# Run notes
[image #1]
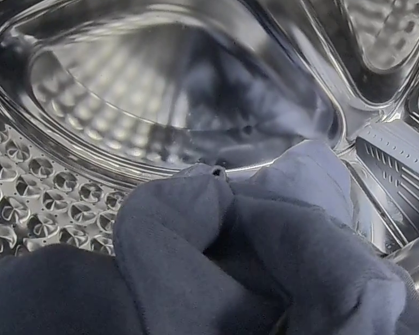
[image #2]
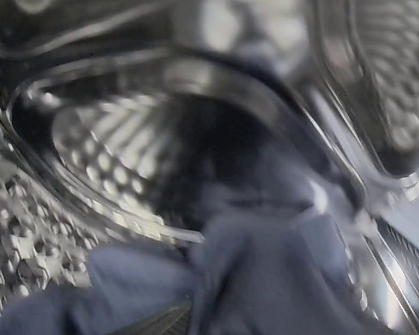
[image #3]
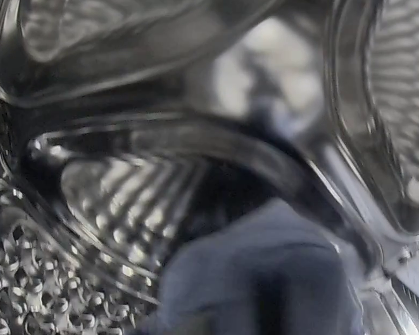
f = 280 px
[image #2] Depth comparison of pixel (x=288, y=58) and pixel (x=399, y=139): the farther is pixel (x=399, y=139).
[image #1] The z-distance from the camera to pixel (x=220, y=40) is 237 millimeters.
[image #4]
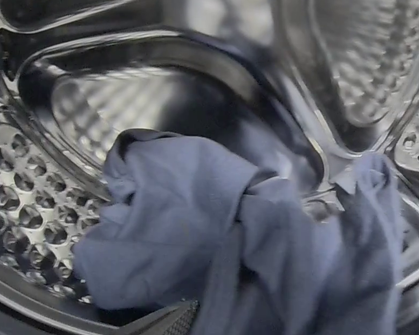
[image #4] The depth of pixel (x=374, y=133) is 311 millimeters.
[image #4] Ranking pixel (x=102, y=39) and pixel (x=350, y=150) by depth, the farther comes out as pixel (x=350, y=150).
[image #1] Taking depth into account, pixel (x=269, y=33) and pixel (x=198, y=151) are 146 millimeters apart.
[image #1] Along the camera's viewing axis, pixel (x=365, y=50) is 243 millimeters out.
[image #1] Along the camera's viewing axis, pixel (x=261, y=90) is 265 millimeters out.
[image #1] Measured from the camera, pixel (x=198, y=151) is 317 millimeters away.
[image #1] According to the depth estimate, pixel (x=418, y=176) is 171 millimeters from the camera.
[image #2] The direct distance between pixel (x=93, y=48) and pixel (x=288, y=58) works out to 159 millimeters.
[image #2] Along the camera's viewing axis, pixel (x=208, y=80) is 224 millimeters out.
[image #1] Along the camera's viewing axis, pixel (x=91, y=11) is 228 millimeters out.
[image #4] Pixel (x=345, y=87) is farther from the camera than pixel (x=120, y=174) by 88 millimeters.
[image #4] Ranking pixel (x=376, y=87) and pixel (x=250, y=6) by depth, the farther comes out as pixel (x=376, y=87).
